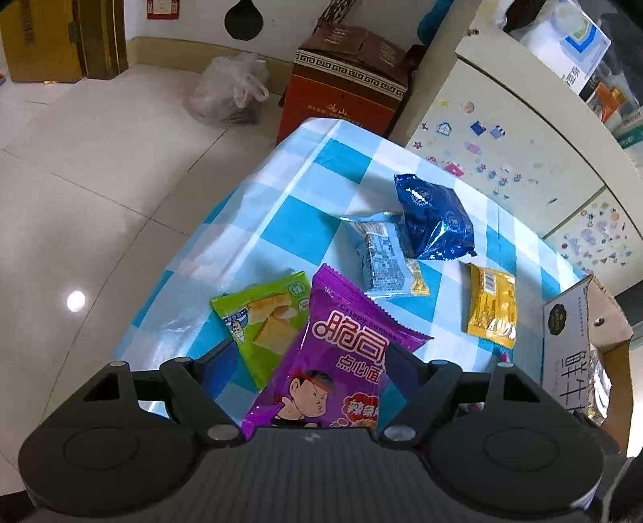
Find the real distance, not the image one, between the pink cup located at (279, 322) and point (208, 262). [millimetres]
not in view
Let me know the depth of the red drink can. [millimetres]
no red drink can visible
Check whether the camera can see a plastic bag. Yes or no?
yes
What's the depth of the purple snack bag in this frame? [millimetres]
167 mm
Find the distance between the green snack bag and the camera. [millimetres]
199 mm
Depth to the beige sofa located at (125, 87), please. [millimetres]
not in view
